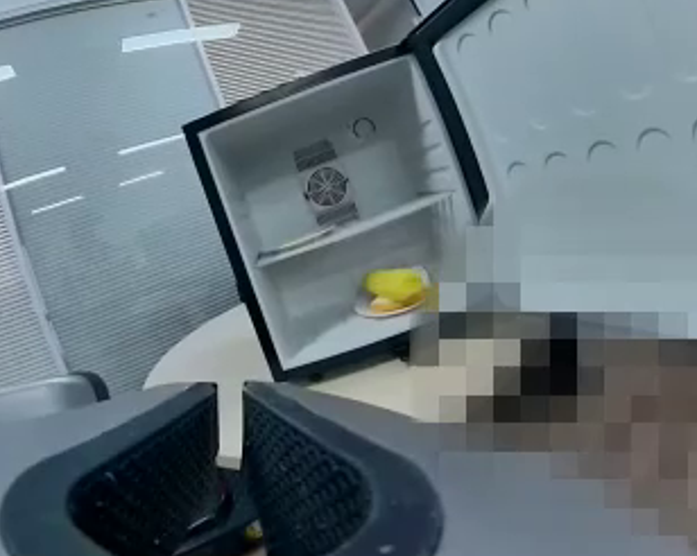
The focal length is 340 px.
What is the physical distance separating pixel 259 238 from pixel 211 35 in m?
1.473

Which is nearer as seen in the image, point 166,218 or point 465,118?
point 465,118

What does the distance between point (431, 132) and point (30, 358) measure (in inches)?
62.27

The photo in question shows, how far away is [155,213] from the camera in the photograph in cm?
128.6

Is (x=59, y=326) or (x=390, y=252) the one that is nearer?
(x=390, y=252)

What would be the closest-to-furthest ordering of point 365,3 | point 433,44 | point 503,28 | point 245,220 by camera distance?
point 503,28
point 433,44
point 245,220
point 365,3

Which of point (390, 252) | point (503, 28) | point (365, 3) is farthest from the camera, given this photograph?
point (365, 3)

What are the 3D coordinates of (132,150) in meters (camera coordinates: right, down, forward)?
(-0.920, -0.553, 1.209)

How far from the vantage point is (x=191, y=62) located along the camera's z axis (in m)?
1.352

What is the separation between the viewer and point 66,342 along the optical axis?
3.567 ft

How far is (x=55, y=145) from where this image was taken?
100.4 centimetres

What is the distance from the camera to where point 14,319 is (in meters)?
0.951

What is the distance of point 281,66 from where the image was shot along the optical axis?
1.667m

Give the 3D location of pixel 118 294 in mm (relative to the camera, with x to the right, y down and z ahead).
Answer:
(-935, 102, 1210)

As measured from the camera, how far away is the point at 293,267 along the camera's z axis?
73.9cm

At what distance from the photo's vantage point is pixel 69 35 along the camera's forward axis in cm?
97.4

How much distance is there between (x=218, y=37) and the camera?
1.441 m

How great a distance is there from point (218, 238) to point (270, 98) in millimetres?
1104

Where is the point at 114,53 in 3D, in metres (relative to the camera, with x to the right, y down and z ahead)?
(-1.039, -1.061, 1.118)

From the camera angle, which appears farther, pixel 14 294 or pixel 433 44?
pixel 14 294

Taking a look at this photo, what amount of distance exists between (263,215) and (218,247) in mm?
862

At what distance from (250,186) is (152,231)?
865mm

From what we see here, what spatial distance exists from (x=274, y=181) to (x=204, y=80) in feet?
3.834
